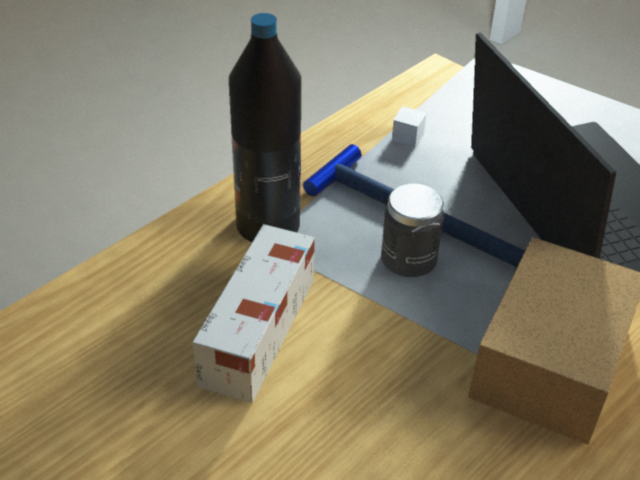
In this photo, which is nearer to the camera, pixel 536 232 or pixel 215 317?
pixel 215 317

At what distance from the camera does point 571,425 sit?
0.967 metres

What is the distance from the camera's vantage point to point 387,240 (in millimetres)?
1136

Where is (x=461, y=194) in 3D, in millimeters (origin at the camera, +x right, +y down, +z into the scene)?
(204, -66, 1288)

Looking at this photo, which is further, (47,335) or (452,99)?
(452,99)

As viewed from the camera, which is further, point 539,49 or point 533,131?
point 539,49

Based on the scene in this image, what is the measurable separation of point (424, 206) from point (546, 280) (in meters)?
0.175

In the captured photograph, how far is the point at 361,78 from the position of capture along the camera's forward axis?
2.886 meters

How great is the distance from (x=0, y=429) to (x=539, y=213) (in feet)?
2.367

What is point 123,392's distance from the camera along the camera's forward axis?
39.92 inches

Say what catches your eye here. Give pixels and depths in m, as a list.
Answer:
- laptop [554, 165]: 1.115 m
- hammer [381, 193]: 1.252 m

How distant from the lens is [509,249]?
1.168 m

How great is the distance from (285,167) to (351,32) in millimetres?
2085

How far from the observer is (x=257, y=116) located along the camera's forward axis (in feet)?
3.478

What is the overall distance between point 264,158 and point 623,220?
510mm

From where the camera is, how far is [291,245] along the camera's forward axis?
42.77 inches

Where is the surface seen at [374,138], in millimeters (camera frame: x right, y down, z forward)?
(84, -157, 1386)

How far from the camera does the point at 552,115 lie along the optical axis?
3.547 ft
